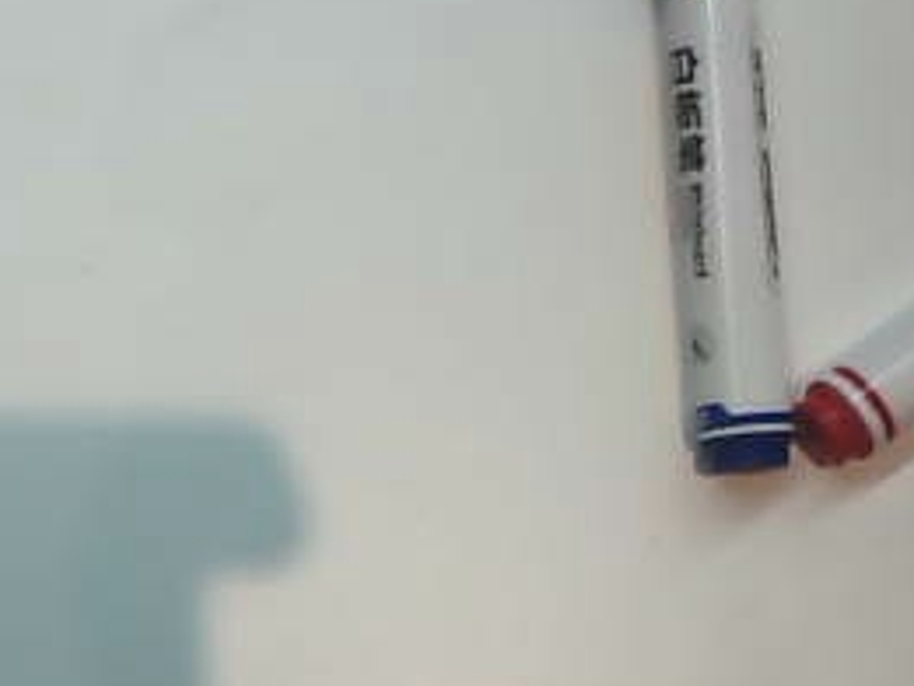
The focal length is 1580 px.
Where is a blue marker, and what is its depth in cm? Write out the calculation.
Location: (705, 85)
Edge pixels: (663, 87), (764, 79)
Apparent size = sqrt((764 - 663)**2 + (87 - 79)**2) = 101 px
Physical size ~ 1.6 cm
Distance = focal length * physical size / apparent size = 1580 * 1.6 / 101 = 25.0 cm
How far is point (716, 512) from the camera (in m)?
0.270
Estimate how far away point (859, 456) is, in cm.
25.8
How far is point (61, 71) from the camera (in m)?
0.280
